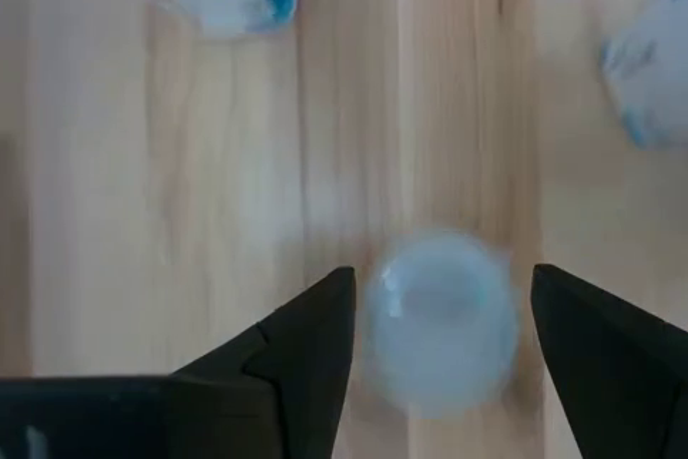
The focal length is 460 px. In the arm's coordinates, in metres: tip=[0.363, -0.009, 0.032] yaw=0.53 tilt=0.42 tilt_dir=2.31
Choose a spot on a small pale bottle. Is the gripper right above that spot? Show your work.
Small pale bottle: at (436, 321)
Where the gripper would land: (442, 275)
Error right in the picture ≈ -0.002 m
Error up in the picture ≈ -0.015 m
Picture right, in the arm's axes = (cos(yaw), sin(yaw)) = (cos(0.53), sin(0.53)) = (0.863, 0.506)
Picture up, in the arm's axes = (-sin(yaw), cos(yaw)) = (-0.506, 0.863)
Move = error right × picture right + error up × picture up = -0.002 × (0.863, 0.506) + (-0.015) × (-0.506, 0.863) = (0.006, -0.014) m
Goal = tip + move = (0.363, -0.009) + (0.006, -0.014) = (0.369, -0.023) m
Distance to move = √(0.006² + (-0.014)²) = 0.015 m
Lined up (within 0.02 m)? 0.015 < 0.02, so yes
